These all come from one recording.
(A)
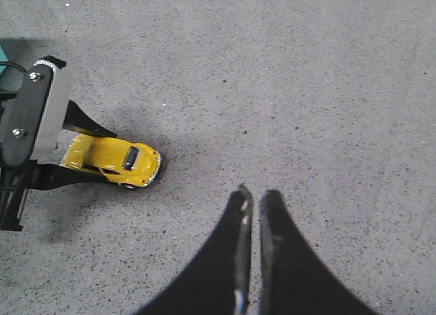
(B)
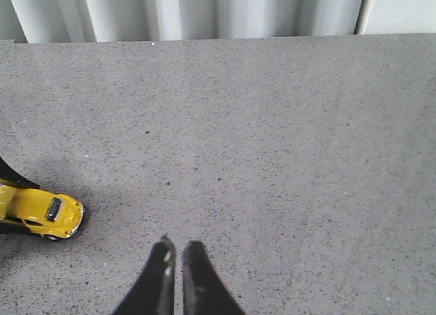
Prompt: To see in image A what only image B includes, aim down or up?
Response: up

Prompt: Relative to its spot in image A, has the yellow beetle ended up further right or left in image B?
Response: left

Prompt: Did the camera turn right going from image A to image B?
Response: yes

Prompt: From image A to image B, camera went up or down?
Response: up

